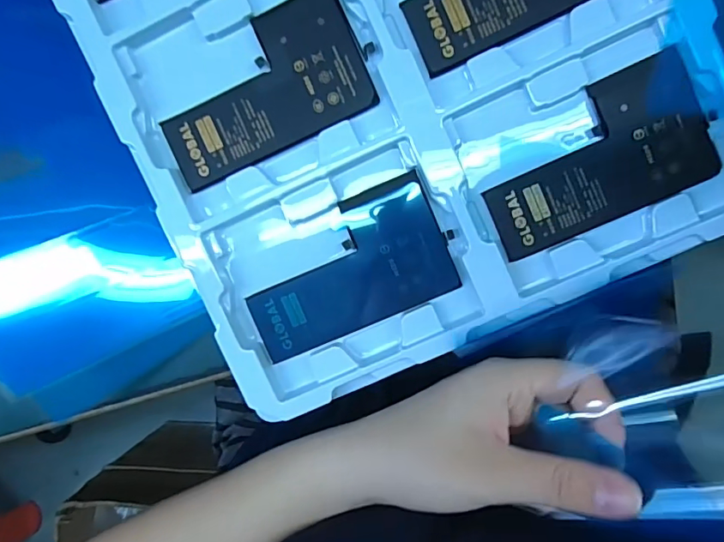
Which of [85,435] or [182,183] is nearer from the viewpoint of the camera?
[182,183]

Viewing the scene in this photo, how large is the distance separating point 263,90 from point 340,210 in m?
0.072

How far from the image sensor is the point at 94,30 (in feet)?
0.795

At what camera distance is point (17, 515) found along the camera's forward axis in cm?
99.2

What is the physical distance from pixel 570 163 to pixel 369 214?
10.3 centimetres

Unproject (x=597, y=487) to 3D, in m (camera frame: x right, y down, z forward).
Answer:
(0.091, 0.084, 0.189)

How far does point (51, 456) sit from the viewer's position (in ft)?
3.366

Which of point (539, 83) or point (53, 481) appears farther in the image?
point (53, 481)

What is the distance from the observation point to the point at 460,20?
0.781 ft

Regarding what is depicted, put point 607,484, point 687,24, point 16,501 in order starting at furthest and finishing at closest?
point 16,501
point 687,24
point 607,484

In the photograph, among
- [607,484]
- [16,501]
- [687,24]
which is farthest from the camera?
[16,501]

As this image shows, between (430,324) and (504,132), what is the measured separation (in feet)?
0.347

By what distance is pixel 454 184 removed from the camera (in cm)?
24.3

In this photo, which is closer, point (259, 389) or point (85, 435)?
point (259, 389)

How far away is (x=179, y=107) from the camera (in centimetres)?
25.4

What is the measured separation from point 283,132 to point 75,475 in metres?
1.084

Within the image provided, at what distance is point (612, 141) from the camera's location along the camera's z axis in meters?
0.239

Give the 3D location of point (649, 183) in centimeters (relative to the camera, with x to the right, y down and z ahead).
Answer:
(14.1, -4.3, 24.0)

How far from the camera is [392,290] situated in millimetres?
253

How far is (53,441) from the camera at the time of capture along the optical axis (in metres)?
1.029

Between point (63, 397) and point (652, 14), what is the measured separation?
35.7 centimetres

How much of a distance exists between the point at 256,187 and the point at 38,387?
0.520ft

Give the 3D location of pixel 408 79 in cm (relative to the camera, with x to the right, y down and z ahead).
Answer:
(2.3, -9.4, 23.8)
